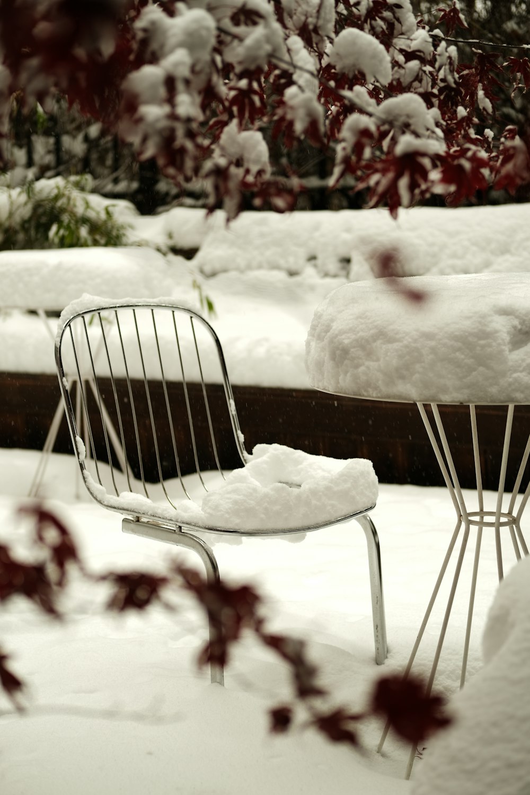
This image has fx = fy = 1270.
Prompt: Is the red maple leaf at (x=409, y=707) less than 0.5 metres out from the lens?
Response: no

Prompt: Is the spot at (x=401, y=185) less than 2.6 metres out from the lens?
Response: yes

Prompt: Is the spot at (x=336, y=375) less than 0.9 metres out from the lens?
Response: no

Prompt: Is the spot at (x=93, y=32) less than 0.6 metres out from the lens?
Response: no

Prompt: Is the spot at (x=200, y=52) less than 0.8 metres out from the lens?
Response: no

